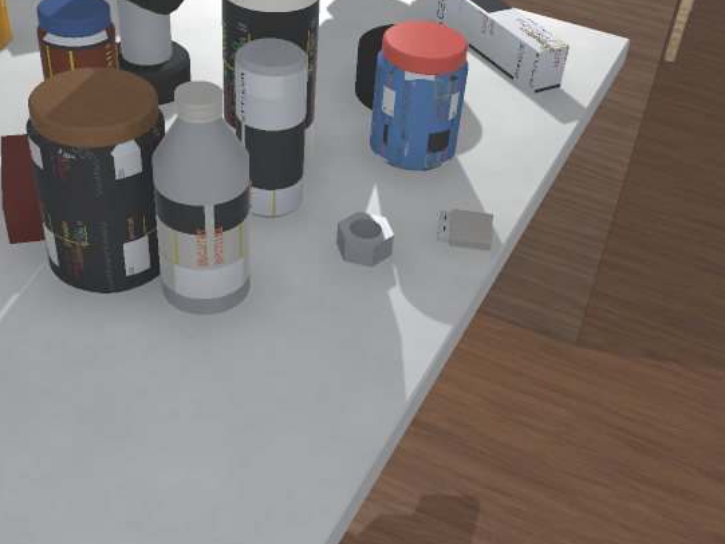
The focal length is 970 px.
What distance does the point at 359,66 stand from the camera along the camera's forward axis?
912 mm

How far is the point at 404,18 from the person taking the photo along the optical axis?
107.5 centimetres

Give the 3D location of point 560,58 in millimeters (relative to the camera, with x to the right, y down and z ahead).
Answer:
(197, -212, 954)

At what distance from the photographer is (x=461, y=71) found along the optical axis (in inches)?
31.35

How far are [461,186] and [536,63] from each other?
0.632ft

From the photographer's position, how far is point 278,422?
0.61 meters

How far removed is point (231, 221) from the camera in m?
0.64

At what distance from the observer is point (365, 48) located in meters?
0.91

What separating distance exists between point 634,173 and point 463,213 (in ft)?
5.17

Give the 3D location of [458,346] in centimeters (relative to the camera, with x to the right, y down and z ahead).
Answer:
(17.6, 13.5, 176.1)

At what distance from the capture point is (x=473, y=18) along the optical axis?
101.1 cm

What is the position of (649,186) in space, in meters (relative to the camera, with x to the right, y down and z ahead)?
(0.659, -0.196, 2.210)

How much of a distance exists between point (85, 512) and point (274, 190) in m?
0.30

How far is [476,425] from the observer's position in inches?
63.69

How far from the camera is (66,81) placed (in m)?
0.65

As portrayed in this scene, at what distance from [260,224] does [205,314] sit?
11.2 cm

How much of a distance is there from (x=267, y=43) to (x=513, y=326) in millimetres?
1183
